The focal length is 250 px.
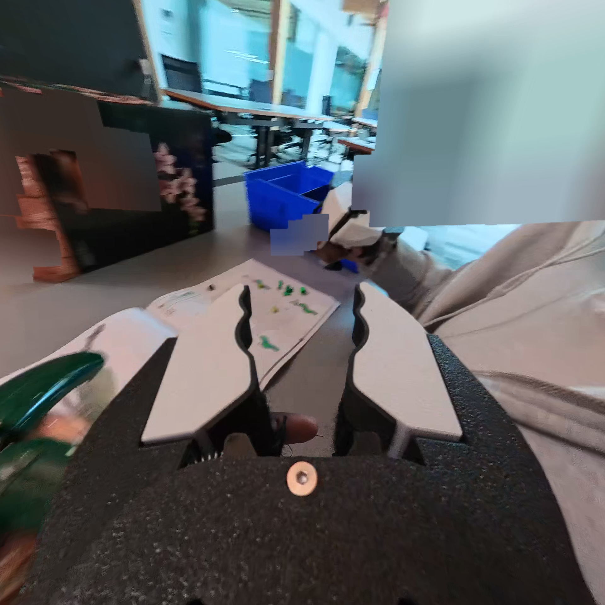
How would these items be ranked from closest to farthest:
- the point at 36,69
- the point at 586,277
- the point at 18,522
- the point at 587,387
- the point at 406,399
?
the point at 406,399 < the point at 18,522 < the point at 587,387 < the point at 586,277 < the point at 36,69

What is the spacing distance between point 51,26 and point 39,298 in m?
0.325

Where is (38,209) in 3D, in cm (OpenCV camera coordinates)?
(-27.6, -9.8, 26.6)

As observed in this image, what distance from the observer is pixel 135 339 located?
0.256 metres

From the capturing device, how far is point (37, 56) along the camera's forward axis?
0.299 m

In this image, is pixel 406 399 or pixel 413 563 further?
pixel 406 399

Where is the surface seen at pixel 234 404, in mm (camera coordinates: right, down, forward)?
(-18, 27, 68)

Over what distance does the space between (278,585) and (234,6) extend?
20.479 ft

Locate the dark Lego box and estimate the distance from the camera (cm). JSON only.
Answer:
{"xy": [183, 183], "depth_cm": 39.4}

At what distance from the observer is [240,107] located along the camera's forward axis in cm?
227.4

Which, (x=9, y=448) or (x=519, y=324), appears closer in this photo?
(x=9, y=448)

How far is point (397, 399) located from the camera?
6.9 centimetres

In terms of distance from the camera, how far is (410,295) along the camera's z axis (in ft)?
1.236

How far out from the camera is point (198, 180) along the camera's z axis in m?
0.416

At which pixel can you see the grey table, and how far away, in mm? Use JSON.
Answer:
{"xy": [131, 278], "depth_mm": 345}

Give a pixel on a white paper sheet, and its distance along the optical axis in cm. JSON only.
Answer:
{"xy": [288, 330], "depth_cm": 32.1}

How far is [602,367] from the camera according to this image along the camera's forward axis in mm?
156

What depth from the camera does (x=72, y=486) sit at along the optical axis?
5.3cm

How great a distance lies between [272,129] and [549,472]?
3.897 m
